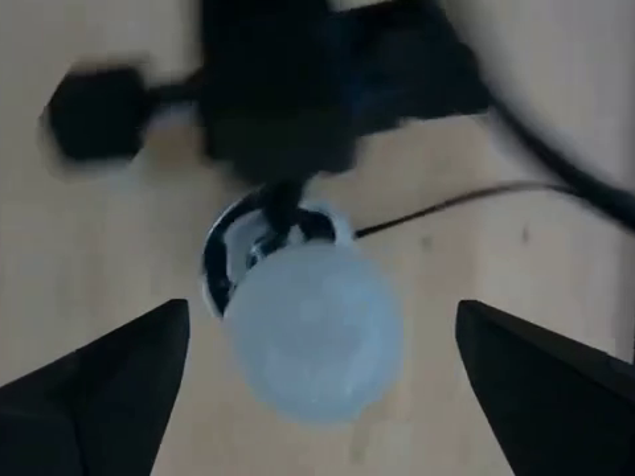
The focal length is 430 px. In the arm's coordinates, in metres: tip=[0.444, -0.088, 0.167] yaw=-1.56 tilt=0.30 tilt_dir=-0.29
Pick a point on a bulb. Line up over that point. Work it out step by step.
Bulb: at (312, 323)
Going straight down, the gripper lands at: (306, 293)
Error right in the picture ≈ 0.002 m
Error up in the picture ≈ -0.009 m
Picture right, in the arm's axes = (cos(yaw), sin(yaw)) = (cos(-1.56), sin(-1.56)) = (0.011, -1.000)
Picture up, in the arm's axes = (-sin(yaw), cos(yaw)) = (1.000, 0.011)
Move = error right × picture right + error up × picture up = 0.002 × (0.011, -1.000) + (-0.009) × (1.000, 0.011) = (-0.009, -0.002) m
New position = tip + move = (0.444, -0.088) + (-0.009, -0.002) = (0.435, -0.090) m
Length of the move = √((-0.009)² + (-0.002)²) = 0.009 m
Already lined up (within 0.02 m)? 0.009 < 0.02, so yes
